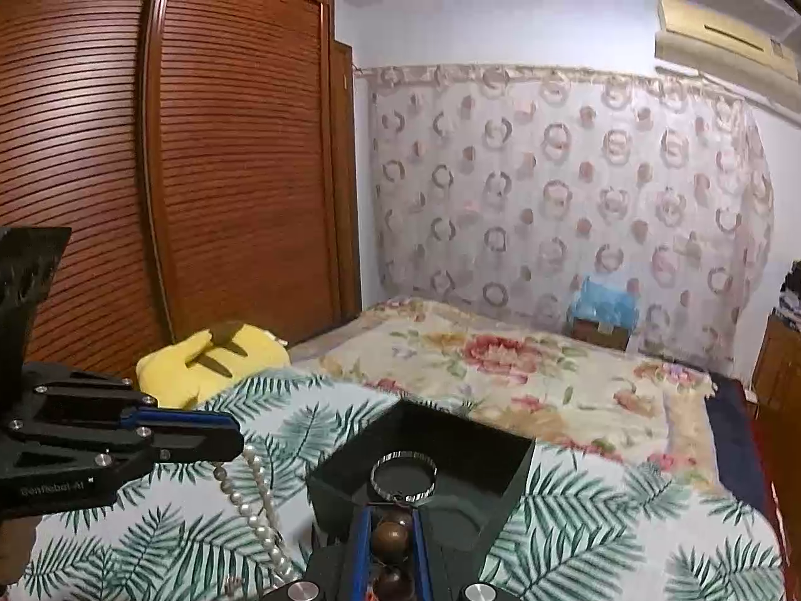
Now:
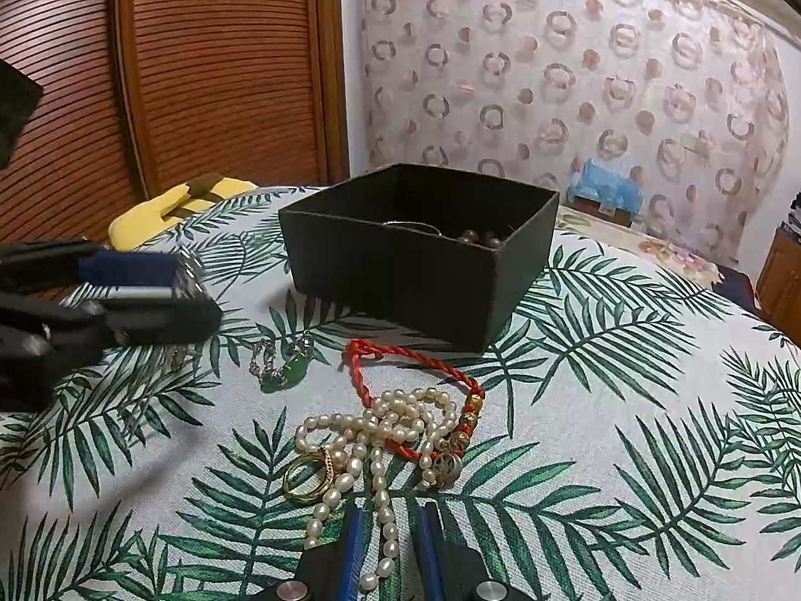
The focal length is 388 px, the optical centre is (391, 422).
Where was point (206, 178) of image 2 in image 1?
[228, 325]
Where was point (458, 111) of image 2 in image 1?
[463, 233]
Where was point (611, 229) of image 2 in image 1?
[607, 357]
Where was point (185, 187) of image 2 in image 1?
[208, 334]
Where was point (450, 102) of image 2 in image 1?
[456, 225]
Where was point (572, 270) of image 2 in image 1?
[545, 495]
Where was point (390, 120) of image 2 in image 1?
[400, 243]
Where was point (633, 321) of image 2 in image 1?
[588, 547]
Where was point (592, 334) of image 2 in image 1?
[549, 569]
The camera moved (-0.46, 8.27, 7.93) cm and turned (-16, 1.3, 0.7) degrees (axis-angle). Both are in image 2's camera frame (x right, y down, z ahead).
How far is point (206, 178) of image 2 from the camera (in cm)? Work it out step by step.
Match in image 1: (228, 325)
Lens distortion: too large to triangulate
Depth ~ 60.3 cm
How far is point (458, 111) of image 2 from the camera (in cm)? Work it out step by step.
Match in image 1: (463, 233)
Lens distortion: too large to triangulate
Depth ~ 153.1 cm
